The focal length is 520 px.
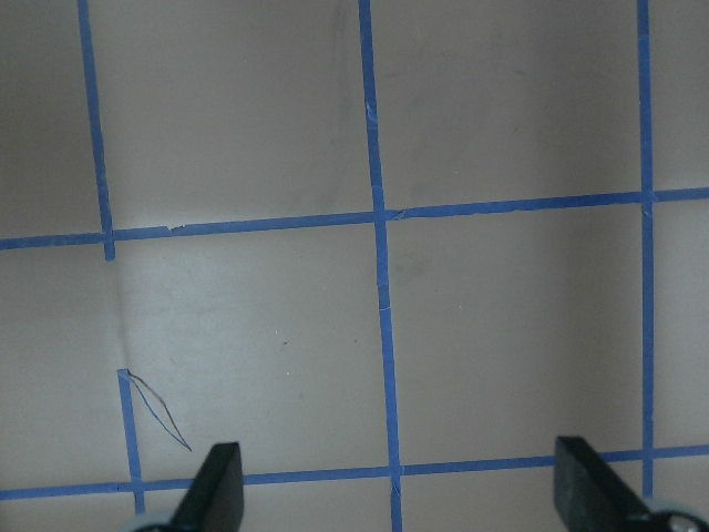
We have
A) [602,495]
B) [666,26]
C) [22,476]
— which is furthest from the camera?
[22,476]

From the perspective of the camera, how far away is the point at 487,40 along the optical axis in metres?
0.444

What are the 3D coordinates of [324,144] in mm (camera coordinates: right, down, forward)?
(-29, -107, 456)

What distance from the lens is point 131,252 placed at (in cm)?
46.8

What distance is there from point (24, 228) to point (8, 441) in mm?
206

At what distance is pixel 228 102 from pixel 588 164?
322mm

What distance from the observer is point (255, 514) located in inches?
19.50

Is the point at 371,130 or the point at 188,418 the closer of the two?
the point at 371,130

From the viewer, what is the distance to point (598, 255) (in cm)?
46.4

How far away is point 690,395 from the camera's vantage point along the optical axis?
1.570ft

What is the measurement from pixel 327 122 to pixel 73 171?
231 mm

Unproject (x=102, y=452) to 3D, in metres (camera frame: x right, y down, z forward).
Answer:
(-0.242, 0.178, 0.489)

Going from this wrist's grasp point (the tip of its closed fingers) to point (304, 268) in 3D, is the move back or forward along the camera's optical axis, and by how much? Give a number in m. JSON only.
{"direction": "forward", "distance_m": 0.308}

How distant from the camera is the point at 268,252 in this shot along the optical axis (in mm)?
467

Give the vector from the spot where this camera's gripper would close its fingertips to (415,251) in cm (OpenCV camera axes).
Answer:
(4.2, -7.1, 30.5)

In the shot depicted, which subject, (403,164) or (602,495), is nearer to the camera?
(602,495)

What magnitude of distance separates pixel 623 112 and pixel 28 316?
568 mm

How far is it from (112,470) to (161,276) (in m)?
0.195

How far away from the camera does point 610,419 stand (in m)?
0.482

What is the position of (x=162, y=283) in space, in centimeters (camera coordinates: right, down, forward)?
(-17.8, 1.6, 47.1)

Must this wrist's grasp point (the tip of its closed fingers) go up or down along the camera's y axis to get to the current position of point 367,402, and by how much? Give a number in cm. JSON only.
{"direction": "down", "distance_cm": 7.0}

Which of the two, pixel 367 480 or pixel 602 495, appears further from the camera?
pixel 367 480

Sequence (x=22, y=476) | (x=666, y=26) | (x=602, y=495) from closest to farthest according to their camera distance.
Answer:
(x=602, y=495)
(x=666, y=26)
(x=22, y=476)

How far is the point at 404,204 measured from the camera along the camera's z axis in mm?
461

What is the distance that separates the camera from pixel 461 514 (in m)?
0.493

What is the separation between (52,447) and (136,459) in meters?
0.082

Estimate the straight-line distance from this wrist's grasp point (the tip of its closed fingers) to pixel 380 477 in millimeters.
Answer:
360
